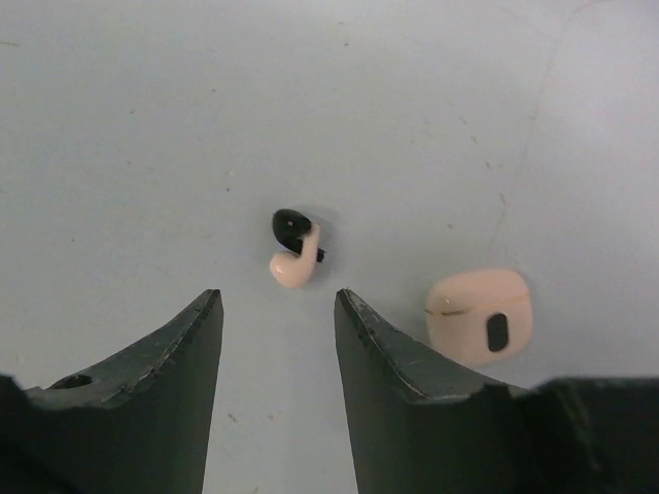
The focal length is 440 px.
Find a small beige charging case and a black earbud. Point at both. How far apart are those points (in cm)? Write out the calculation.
Small beige charging case: pixel (480, 318), depth ≈ 20.6 cm
Black earbud: pixel (292, 225), depth ≈ 19.7 cm
Gap in the image plane ≈ 9.7 cm
Depth gap = 20.6 - 19.7 = 0.9 cm
Total distance = sqrt(gap in the image plane^2 + depth gap^2) = sqrt(9.7^2 + 0.9^2) = 9.7 cm
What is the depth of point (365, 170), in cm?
21.4
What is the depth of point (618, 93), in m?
0.25
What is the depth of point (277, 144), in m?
0.20
